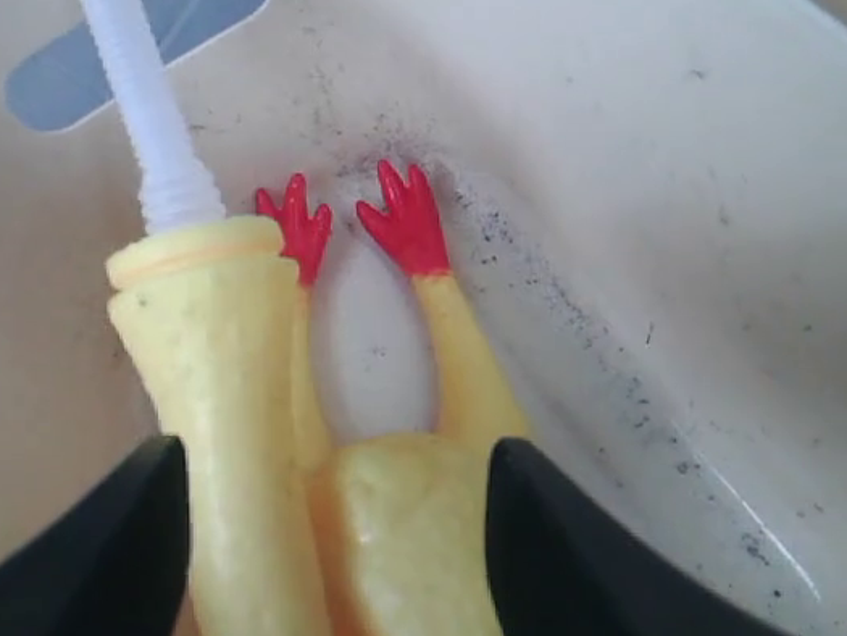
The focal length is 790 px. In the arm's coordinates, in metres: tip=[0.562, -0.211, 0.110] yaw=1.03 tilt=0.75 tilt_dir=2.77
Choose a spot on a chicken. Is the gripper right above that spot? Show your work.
Chicken: pixel (339, 583)
Where the gripper would land: (375, 518)
Offset right in the image ≈ -0.008 m
Offset up in the image ≈ -0.013 m
Image right, in the arm's axes = (cos(yaw), sin(yaw)) = (cos(1.03), sin(1.03)) = (0.515, 0.857)
Image up, in the arm's axes = (-sin(yaw), cos(yaw)) = (-0.857, 0.515)
Move = offset right × image right + offset up × image up = -0.008 × (0.515, 0.857) + (-0.013) × (-0.857, 0.515) = (0.007, -0.014) m
New position = tip + move = (0.562, -0.211) + (0.007, -0.014) = (0.569, -0.225) m
Length of the move = √(0.007² + (-0.014)²) = 0.016 m
Lined up (within 0.02 m)? 0.016 < 0.02, so yes
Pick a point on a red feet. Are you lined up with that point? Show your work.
Red feet: pixel (407, 228)
Where the gripper would land: (375, 518)
Offset right in the image ≈ 0.004 m
Offset up in the image ≈ 0.099 m
Image right, in the arm's axes = (cos(yaw), sin(yaw)) = (cos(1.03), sin(1.03)) = (0.515, 0.857)
Image up, in the arm's axes = (-sin(yaw), cos(yaw)) = (-0.857, 0.515)
Move = offset right × image right + offset up × image up = 0.004 × (0.515, 0.857) + 0.099 × (-0.857, 0.515) = (-0.083, 0.054) m
New position = tip + move = (0.562, -0.211) + (-0.083, 0.054) = (0.479, -0.157) m
Length of the move = √((-0.083)² + 0.054²) = 0.099 m
Lined up (within 0.02 m)? 0.099 ≥ 0.02, so no
